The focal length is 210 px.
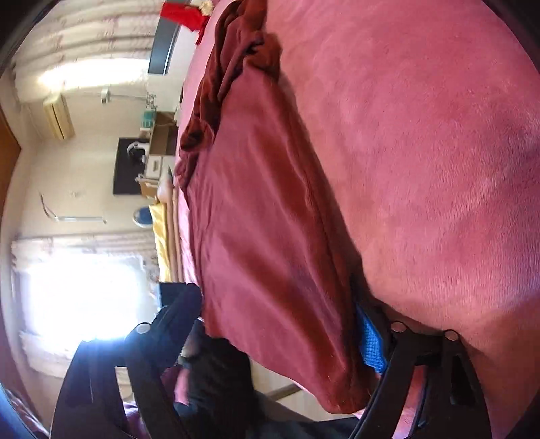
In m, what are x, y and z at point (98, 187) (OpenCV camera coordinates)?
(-2.058, -0.510, 1.842)

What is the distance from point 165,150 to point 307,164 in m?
2.301

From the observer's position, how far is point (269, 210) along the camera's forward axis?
176 mm

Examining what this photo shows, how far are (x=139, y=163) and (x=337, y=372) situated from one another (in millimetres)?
2645

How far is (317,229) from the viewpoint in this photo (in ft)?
0.404

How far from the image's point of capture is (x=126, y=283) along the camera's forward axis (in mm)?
1857

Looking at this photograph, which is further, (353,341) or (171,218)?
(171,218)

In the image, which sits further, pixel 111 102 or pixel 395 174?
pixel 111 102

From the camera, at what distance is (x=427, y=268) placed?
71mm

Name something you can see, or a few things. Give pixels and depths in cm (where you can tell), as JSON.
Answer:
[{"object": "blanket", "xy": [422, 169], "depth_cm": 7.1}, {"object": "air conditioner", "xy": [59, 117]}, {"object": "yellow cloth", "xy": [162, 236]}]

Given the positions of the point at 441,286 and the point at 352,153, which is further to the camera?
the point at 352,153

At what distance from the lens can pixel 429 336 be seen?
64 millimetres

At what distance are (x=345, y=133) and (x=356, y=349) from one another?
0.124 meters

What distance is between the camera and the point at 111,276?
1.770 meters

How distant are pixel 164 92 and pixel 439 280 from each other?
241.6 cm

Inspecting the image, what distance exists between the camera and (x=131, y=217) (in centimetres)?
202.2

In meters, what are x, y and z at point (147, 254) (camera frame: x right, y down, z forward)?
(-1.232, 0.243, 1.836)

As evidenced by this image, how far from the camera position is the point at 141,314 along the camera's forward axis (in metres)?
1.872
